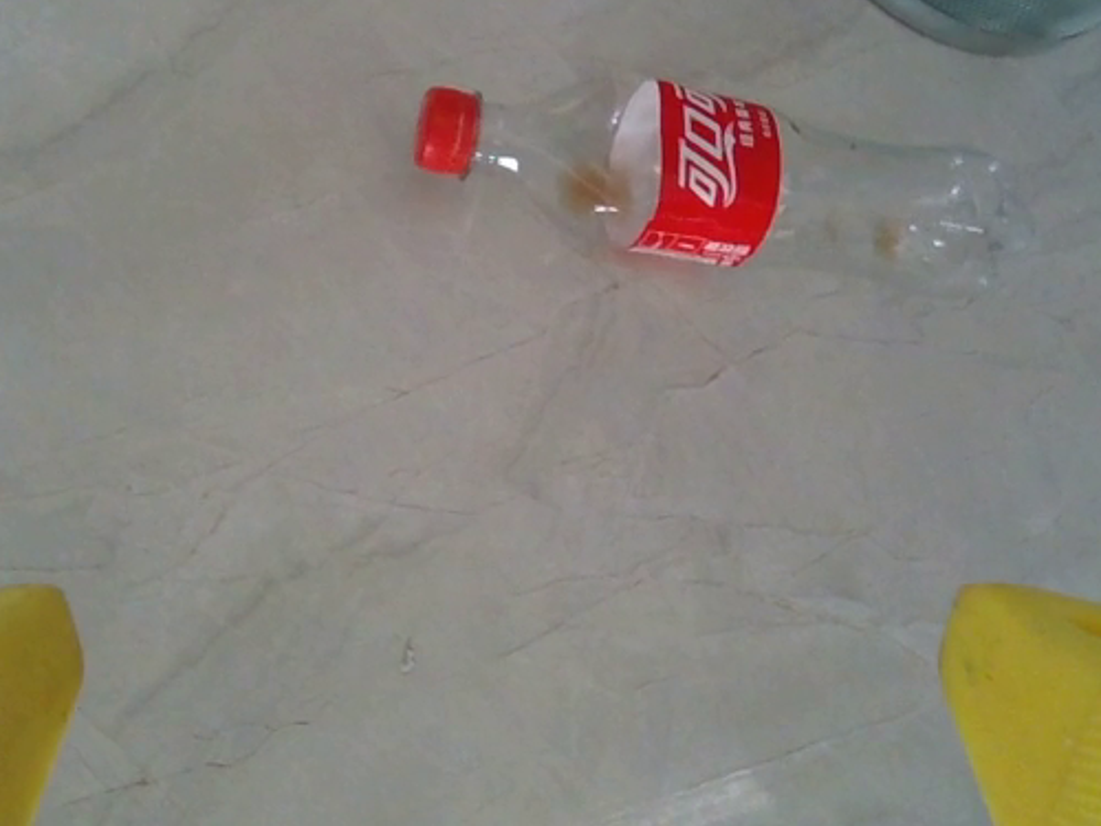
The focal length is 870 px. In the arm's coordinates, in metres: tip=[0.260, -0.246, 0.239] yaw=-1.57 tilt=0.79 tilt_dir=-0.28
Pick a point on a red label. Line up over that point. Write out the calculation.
Red label: pixel (718, 201)
Spot straight below the gripper: (331, 589)
Gap right in the picture: about 0.122 m
Gap up in the picture: about 0.129 m
Picture right, in the arm's axes = (cos(yaw), sin(yaw)) = (cos(-1.57), sin(-1.57)) = (0.001, -1.000)
Picture up, in the arm's axes = (-sin(yaw), cos(yaw)) = (1.000, 0.001)
Move = gap right * picture right + gap up * picture up = 0.122 * (0.001, -1.000) + 0.129 * (1.000, 0.001) = (0.129, -0.122) m
Goal = tip + move = (0.260, -0.246) + (0.129, -0.122) = (0.389, -0.368) m
Distance to move = sqrt(0.129^2 + (-0.122)^2) = 0.178 m
Lined up already (within 0.02 m)? 0.178 >= 0.02, so no
